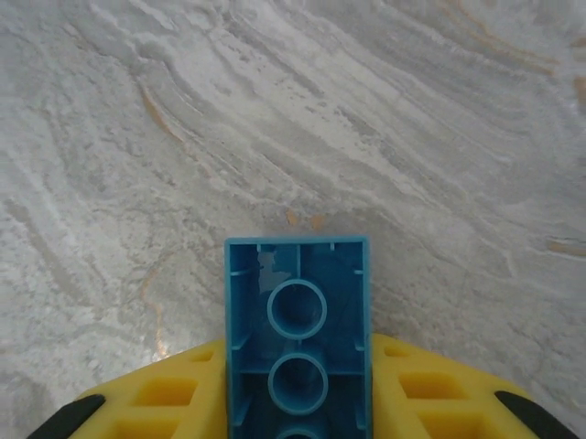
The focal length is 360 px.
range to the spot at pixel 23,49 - 0.125 m
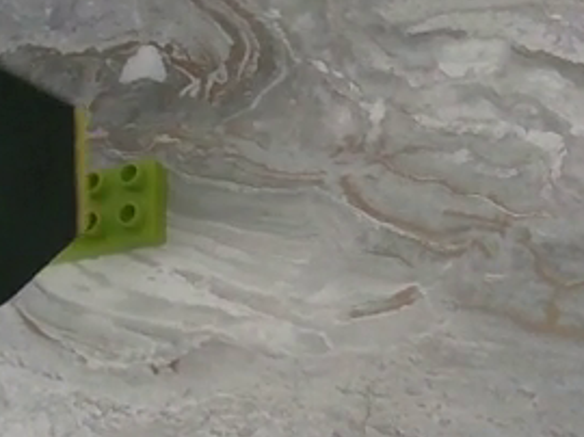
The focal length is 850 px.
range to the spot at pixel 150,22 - 0.360 m
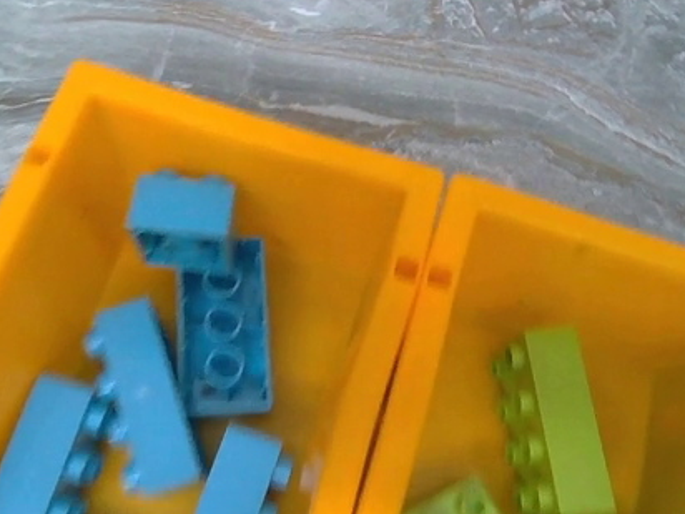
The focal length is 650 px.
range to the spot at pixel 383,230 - 0.216 m
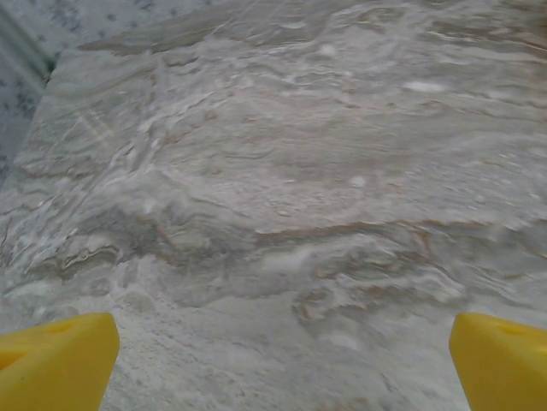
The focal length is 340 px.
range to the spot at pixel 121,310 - 0.244 m
